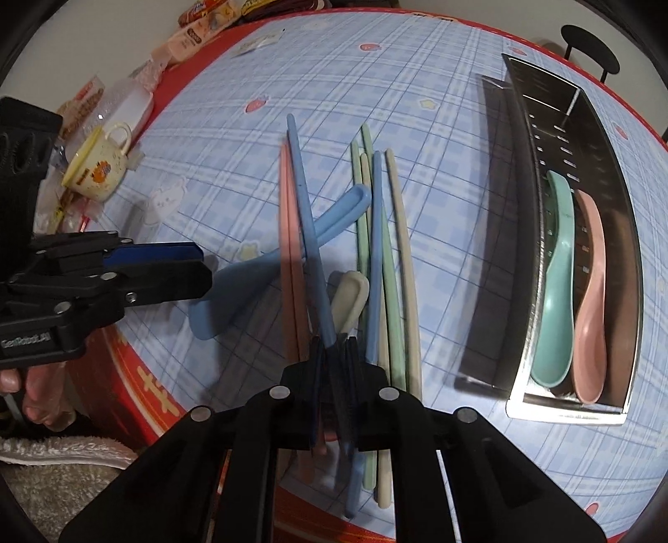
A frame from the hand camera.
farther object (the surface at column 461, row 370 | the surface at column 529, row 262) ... the surface at column 461, row 370
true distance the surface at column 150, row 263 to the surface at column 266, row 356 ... 8.5 centimetres
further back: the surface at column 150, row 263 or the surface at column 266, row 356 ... the surface at column 266, row 356
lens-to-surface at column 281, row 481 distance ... 12.0 centimetres
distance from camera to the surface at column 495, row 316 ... 12.1 centimetres
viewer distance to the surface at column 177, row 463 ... 4.8 centimetres
